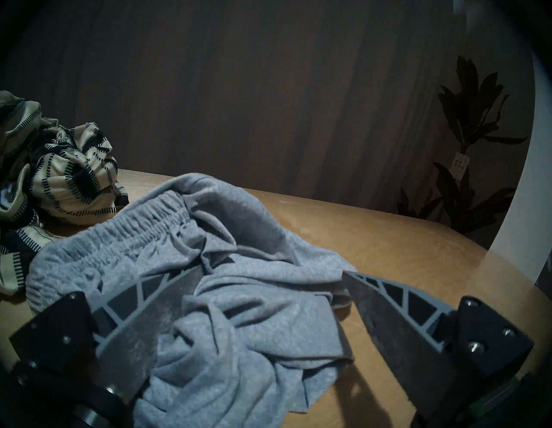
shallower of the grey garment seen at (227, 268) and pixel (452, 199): The grey garment seen at (227, 268).
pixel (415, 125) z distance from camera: 1060 mm.
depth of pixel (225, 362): 74 mm.
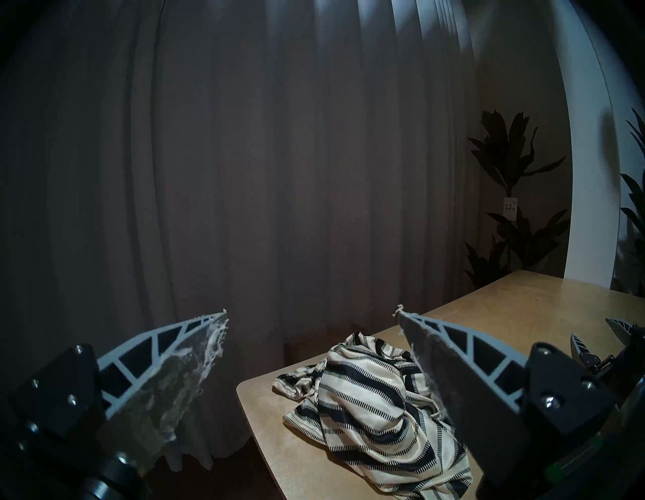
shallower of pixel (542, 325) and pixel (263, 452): Pixel (263, 452).
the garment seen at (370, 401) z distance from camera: 239 mm.
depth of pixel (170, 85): 686 mm.
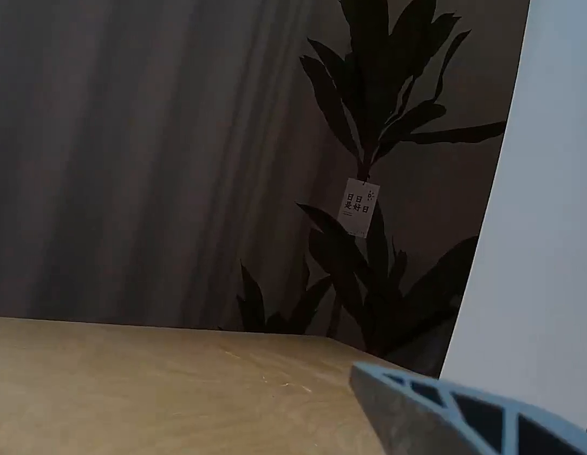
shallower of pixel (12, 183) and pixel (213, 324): Pixel (12, 183).
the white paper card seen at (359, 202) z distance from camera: 1273 mm.
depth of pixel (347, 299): 1218 mm.
